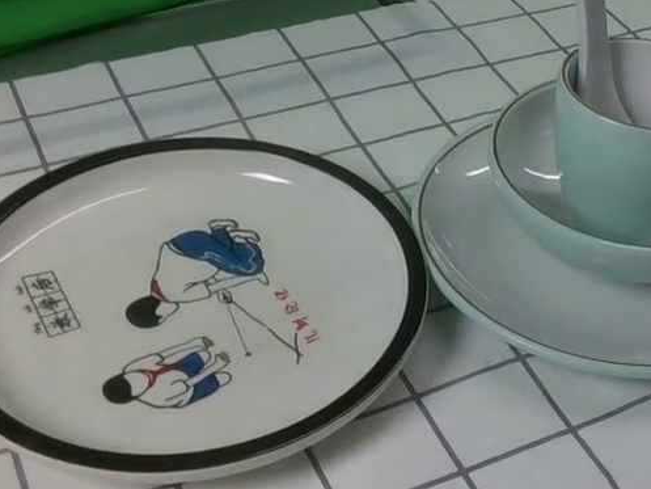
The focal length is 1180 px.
* **point (x=131, y=237) depth estimate:** 0.525 metres
* **point (x=324, y=220)–point (x=618, y=258) distance:** 0.132 metres
* **viewer distance to point (x=618, y=258):** 0.468 metres
* **dist point (x=167, y=228) to point (x=626, y=97):** 0.209 metres
